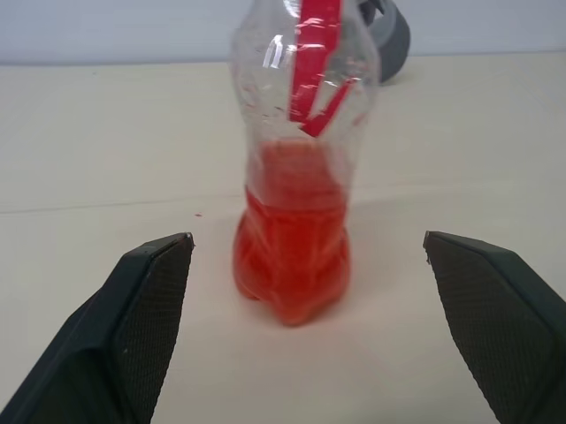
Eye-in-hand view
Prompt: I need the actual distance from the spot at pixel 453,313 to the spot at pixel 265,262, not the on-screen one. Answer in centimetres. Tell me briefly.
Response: My estimate is 8.5cm.

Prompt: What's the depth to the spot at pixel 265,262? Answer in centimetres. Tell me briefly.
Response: About 15.6cm.

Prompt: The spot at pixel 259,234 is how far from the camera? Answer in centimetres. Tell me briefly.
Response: 15.4cm.

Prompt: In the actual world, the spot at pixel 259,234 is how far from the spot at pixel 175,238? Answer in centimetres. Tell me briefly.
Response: About 6.3cm, straight-line.

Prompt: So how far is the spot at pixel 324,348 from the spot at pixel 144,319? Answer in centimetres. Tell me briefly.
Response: It's about 10.9cm.

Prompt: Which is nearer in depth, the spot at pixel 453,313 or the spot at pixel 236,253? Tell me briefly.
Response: The spot at pixel 453,313, it seems.

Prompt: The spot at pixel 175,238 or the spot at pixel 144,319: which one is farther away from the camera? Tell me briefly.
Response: It's the spot at pixel 175,238.

